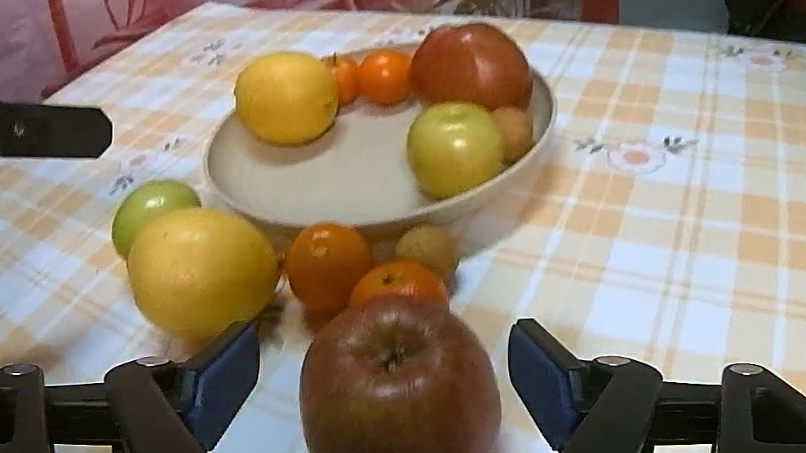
[request] Filling the blank in 'the green apple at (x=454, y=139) is to the ___ of the lemon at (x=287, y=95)', which word makes it false, right or left? Answer in JSON.
[reply] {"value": "left"}
[request] Would denying that the green apple is to the right of the lemon be a mistake? Answer in JSON.
[reply] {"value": "yes"}
